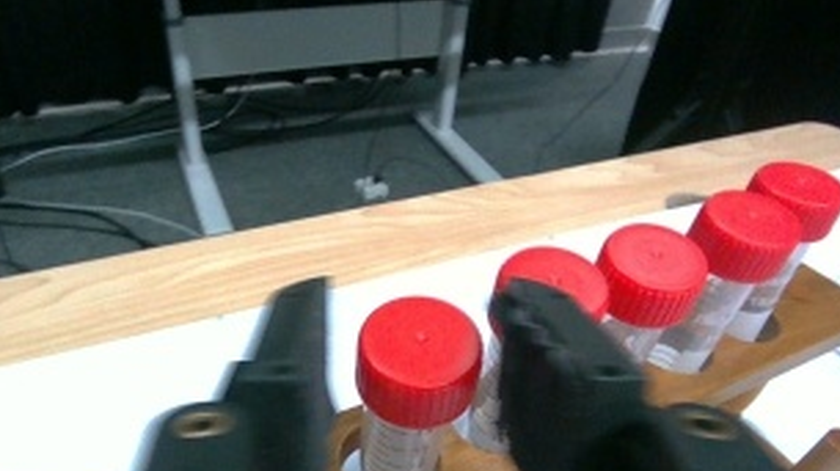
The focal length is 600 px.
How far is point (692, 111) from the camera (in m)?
1.352
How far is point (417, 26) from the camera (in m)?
1.632
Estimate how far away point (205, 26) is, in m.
1.441
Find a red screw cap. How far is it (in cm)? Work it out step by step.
Pixel: (800, 185)
Edges: (771, 163), (833, 222)
Size in pixels = √((833 − 771)² + (222 − 163)²) = 86 px
Physical size ≈ 2.0 cm
Distance from the camera = focal length × physical size ÷ size in pixels = 600 × 2.0 ÷ 86 = 14.0 cm
